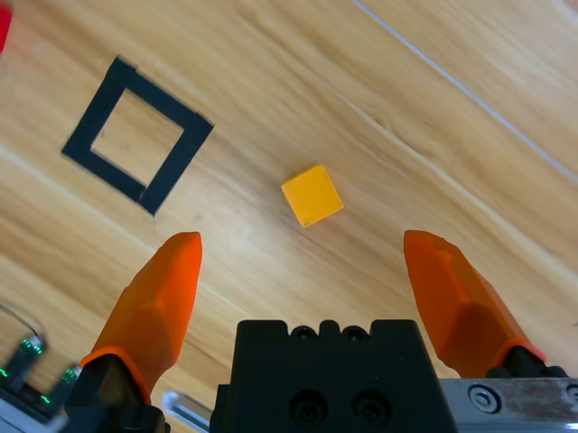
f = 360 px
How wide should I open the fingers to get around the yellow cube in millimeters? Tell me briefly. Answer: Best guess: 39 mm.
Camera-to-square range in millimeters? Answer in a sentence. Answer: It's 323 mm away.
